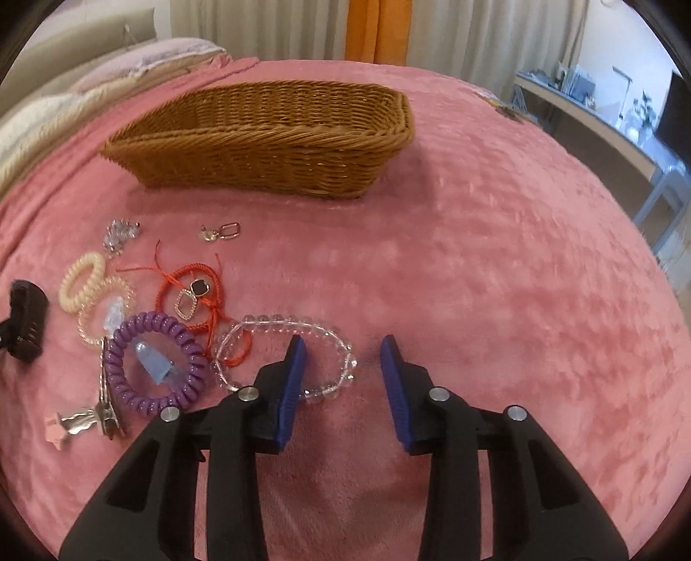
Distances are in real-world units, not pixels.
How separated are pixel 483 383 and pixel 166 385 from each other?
0.509 ft

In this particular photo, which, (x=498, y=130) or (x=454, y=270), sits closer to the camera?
(x=454, y=270)

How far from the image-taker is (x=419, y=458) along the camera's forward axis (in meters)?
0.090

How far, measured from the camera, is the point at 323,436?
9.6 centimetres

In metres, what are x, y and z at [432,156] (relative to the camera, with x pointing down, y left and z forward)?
(-0.135, -0.096, 0.257)

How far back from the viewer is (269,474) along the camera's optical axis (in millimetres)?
83

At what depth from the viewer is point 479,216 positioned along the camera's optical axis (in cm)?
19.5

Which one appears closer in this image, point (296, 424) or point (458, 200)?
point (296, 424)

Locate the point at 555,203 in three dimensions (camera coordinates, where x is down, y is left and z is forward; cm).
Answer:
(-9.3, -25.7, 23.8)

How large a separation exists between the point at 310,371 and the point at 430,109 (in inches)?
19.32

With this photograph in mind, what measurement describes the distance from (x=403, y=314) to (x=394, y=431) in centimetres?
6.0

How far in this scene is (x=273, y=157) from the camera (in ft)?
0.512

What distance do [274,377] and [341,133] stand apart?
128 millimetres

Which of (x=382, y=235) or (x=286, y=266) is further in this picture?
(x=382, y=235)

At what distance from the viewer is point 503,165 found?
27.5 centimetres

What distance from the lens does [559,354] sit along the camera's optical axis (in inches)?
4.71

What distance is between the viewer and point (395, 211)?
0.188 meters
